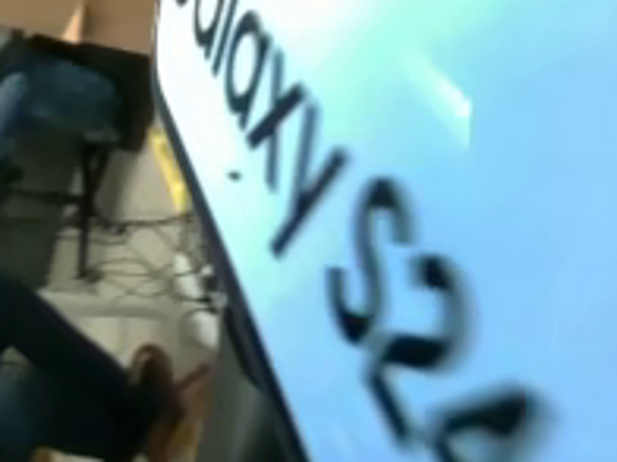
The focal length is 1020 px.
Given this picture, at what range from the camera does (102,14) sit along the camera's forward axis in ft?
2.784

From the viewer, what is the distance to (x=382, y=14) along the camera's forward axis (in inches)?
2.25

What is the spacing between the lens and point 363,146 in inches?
2.25

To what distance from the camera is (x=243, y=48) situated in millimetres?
75

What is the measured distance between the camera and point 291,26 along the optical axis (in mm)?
68

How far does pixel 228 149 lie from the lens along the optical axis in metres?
0.076

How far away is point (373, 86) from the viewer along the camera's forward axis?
0.057 meters
